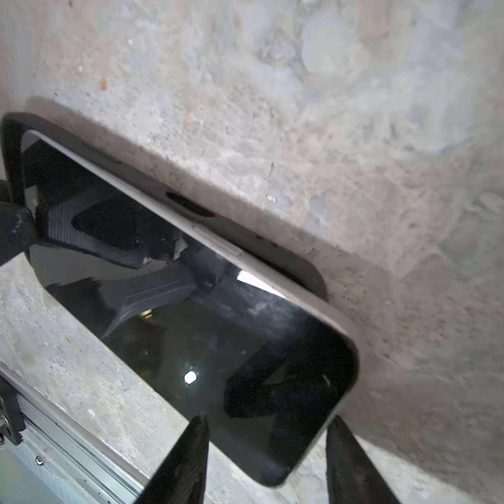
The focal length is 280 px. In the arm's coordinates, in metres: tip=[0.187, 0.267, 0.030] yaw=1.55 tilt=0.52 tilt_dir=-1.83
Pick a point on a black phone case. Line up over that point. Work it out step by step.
Black phone case: pixel (11, 140)
Spot straight below the gripper: (262, 424)
Offset right in the image ~ -0.112 m
Offset up in the image ~ 0.088 m
Image right, in the arm's axes = (cos(yaw), sin(yaw)) = (cos(1.55), sin(1.55)) = (0.021, 1.000)
Image up, in the arm's axes = (-sin(yaw), cos(yaw)) = (-1.000, 0.021)
Move = offset right * image right + offset up * image up = -0.112 * (0.021, 1.000) + 0.088 * (-1.000, 0.021) = (-0.090, -0.110) m
Target = tip + move = (0.187, 0.267) + (-0.090, -0.110) = (0.097, 0.157) m
Distance to move = sqrt((-0.090)**2 + (-0.110)**2) = 0.142 m
Lined up already (within 0.02 m)? 0.142 >= 0.02, so no
